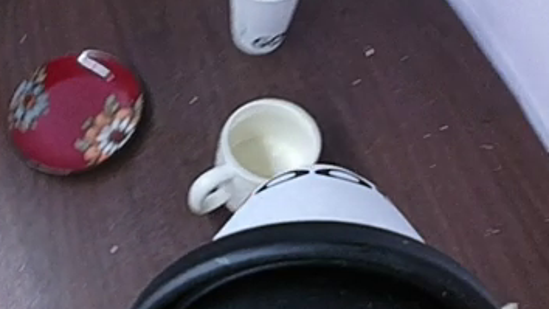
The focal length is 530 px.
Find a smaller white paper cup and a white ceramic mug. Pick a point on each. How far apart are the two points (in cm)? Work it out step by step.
Smaller white paper cup: pixel (259, 16), depth ~ 57.8 cm
White ceramic mug: pixel (270, 138), depth ~ 54.2 cm
Offset across the image ~ 14.0 cm
Depth offset = 57.8 - 54.2 = 3.6 cm
Straight-line distance = sqrt(offset across the image**2 + depth offset**2) = sqrt(14.0**2 + 3.6**2) = 14.5 cm
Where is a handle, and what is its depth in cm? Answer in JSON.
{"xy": [208, 193], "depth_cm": 47.6}
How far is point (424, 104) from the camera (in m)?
0.654
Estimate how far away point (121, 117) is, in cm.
55.8
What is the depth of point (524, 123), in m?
0.673
